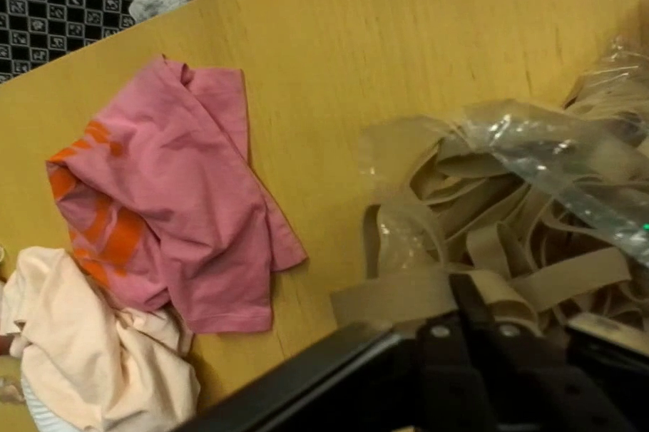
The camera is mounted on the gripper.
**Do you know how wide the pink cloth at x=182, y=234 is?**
0.160m.

